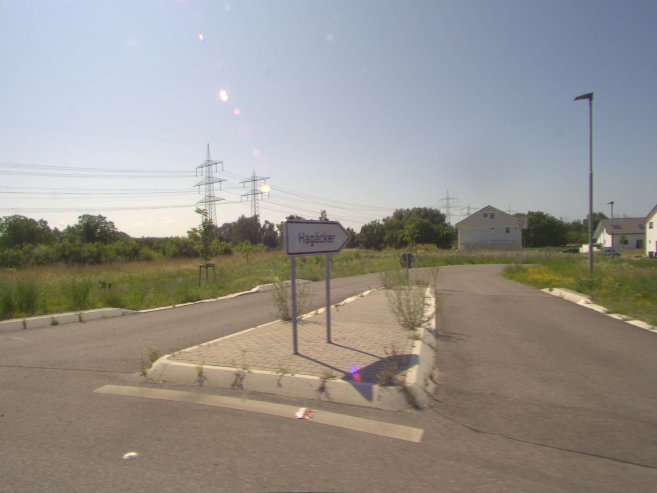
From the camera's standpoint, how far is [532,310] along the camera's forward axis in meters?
10.2

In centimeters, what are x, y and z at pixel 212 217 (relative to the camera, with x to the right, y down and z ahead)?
(-583, -138, 1982)

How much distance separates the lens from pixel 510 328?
25.9ft

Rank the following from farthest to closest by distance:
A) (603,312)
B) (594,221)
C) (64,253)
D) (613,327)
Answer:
(64,253) → (594,221) → (603,312) → (613,327)

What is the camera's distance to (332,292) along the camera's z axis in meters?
14.2

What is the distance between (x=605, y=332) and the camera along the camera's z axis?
7570mm

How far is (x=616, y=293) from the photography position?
11.5 m

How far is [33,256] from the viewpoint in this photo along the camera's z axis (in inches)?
1669

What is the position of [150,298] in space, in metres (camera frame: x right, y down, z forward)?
(-5.02, 1.40, 11.01)

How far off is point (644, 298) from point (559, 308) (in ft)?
7.05

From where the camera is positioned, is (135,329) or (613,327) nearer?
(135,329)

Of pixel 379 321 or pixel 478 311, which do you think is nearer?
pixel 379 321

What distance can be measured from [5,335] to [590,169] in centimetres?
1754

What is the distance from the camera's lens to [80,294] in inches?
378

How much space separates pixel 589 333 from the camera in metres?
7.47

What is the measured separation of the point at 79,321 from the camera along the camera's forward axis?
823 cm

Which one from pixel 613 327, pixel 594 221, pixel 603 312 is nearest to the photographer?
pixel 613 327

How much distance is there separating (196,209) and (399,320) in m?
14.3

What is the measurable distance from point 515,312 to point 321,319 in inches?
190

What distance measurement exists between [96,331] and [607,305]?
1148 cm

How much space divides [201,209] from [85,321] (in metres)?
11.8

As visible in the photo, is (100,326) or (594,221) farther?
(594,221)

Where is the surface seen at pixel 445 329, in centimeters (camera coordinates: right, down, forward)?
(218, 149, 769)
